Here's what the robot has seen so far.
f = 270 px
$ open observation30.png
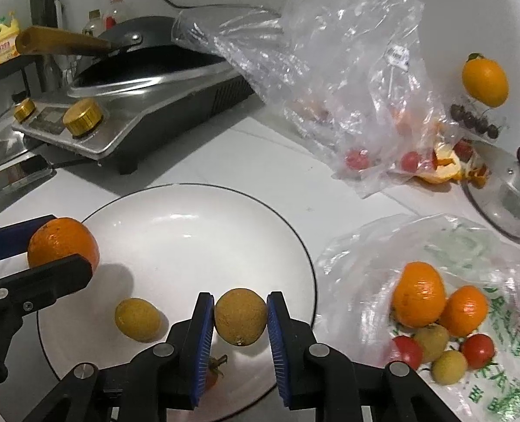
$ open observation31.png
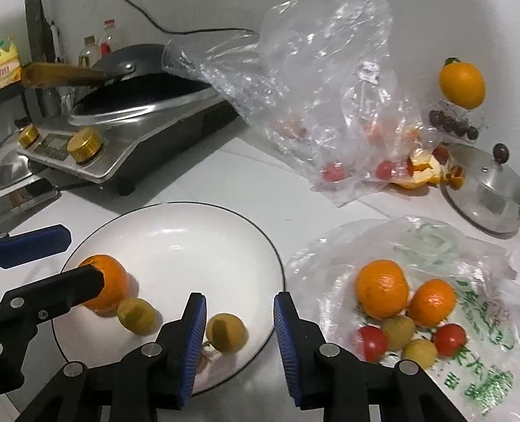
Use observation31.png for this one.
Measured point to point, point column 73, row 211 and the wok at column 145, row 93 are 200 millimeters apart.
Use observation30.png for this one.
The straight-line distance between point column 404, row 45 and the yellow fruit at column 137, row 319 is 369 millimeters.
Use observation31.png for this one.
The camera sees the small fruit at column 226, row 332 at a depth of 145 millimeters.
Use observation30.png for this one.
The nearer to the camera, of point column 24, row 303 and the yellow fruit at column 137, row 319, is point column 24, row 303.
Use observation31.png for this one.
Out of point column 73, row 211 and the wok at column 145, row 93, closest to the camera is point column 73, row 211.
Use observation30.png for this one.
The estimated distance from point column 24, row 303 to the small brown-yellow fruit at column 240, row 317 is 94 millimeters.
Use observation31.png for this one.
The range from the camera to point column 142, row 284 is 195 millimeters.
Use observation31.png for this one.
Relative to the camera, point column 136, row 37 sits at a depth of 591 millimeters.
